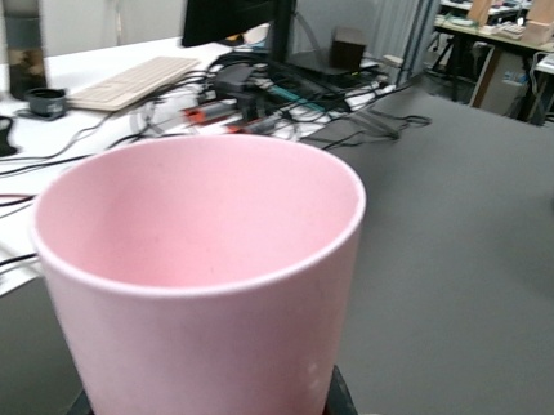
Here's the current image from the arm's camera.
checking depth order, the cup at (202, 320) or the spot at (528, 172) nearer the camera?
cup at (202, 320)
Depth to the spot at (294, 107), please. Report lengths in cm.
107.0
In this picture, how far from the camera is the spot at (379, 397) in cm?
45.3
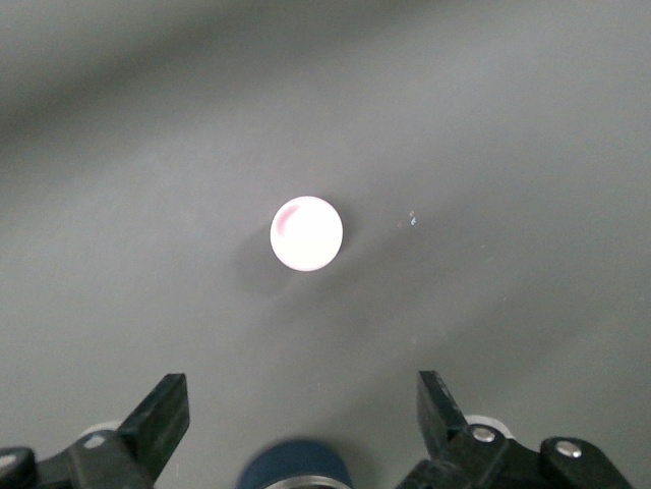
checking depth order, the spot at (343, 350) or the cup at (306, 232) nearer the camera?
cup at (306, 232)
Depth to the spot at (263, 278), please. Report lengths in cm.
49.5
In this picture, how far from the camera is the spot at (400, 118) in cm?
49.9
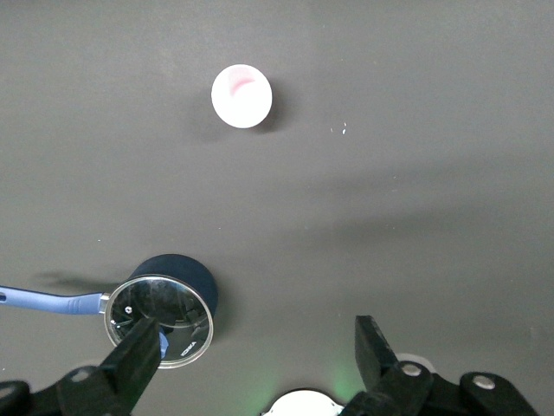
checking depth order, the spot at (98, 347) or the blue handle at (52, 301) nearer the camera?
blue handle at (52, 301)
Depth to the pink cup at (241, 96), please. Report lengths in cm.
46.6
In this picture, how far from the camera is the spot at (314, 99) in cm?
49.5
